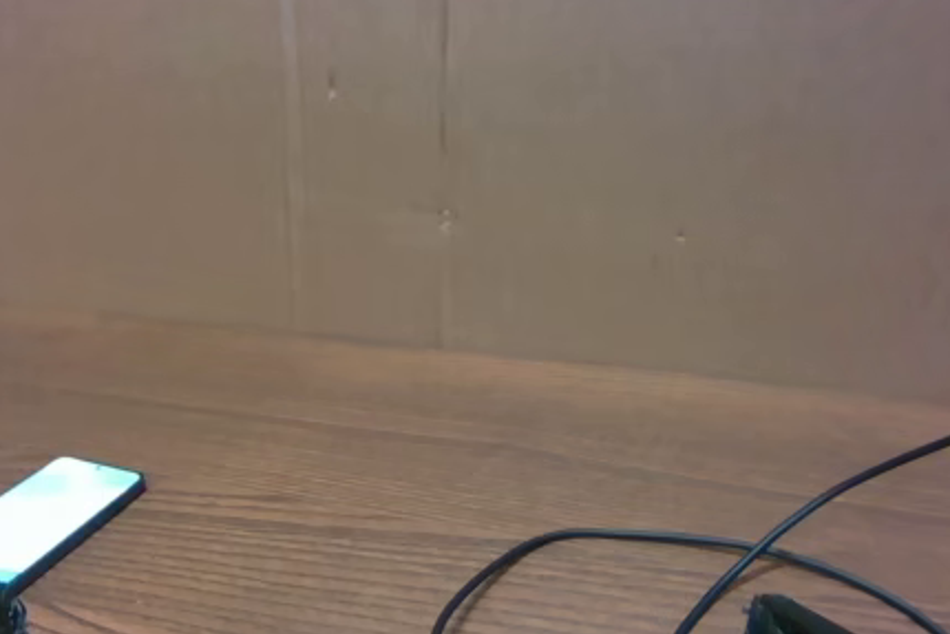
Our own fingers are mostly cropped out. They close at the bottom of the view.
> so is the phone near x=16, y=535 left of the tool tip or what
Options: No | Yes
Yes
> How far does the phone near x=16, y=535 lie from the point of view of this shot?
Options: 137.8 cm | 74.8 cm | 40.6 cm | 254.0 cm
40.6 cm
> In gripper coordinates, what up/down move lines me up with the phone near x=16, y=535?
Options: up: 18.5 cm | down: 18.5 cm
down: 18.5 cm
